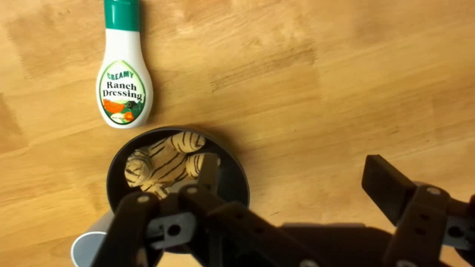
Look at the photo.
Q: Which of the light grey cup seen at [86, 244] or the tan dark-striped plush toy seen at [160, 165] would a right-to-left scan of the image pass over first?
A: the tan dark-striped plush toy
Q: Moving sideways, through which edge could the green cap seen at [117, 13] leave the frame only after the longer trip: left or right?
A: right
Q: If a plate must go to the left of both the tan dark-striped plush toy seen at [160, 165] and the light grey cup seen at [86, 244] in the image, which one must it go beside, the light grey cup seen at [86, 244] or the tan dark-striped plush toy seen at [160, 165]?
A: the light grey cup
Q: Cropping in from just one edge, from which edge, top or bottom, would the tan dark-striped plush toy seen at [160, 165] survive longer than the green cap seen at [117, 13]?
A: top
